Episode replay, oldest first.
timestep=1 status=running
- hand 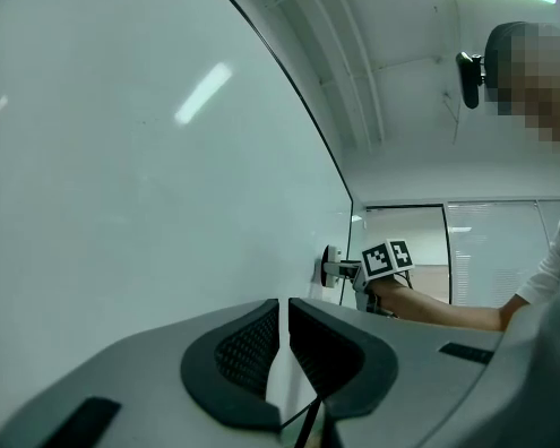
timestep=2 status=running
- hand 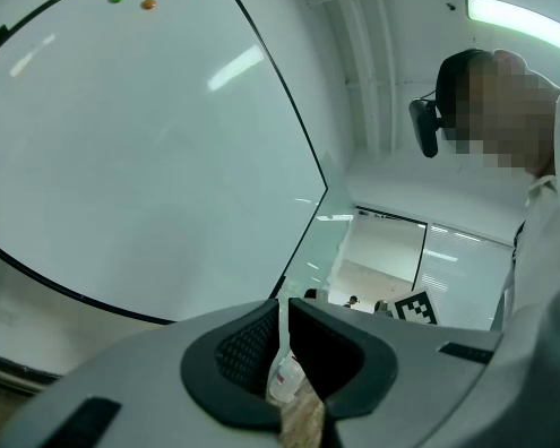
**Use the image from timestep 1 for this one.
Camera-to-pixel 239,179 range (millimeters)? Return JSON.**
{"value_mm": 248}

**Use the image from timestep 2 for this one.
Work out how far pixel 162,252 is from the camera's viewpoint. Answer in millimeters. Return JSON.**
{"value_mm": 380}

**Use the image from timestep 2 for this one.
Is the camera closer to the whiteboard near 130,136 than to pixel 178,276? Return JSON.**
{"value": true}

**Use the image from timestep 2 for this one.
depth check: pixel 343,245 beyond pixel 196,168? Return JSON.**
{"value": true}

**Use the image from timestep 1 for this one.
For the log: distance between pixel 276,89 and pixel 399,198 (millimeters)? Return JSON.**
{"value_mm": 2086}

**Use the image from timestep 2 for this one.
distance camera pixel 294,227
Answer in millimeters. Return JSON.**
{"value_mm": 830}

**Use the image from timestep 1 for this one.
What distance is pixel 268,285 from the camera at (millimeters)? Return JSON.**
{"value_mm": 296}

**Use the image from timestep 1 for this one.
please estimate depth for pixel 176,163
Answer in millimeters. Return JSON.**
{"value_mm": 171}

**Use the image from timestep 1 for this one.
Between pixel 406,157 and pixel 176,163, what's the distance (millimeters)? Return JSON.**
{"value_mm": 2670}

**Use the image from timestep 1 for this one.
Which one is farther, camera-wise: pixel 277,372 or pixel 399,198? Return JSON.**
{"value": "pixel 399,198"}

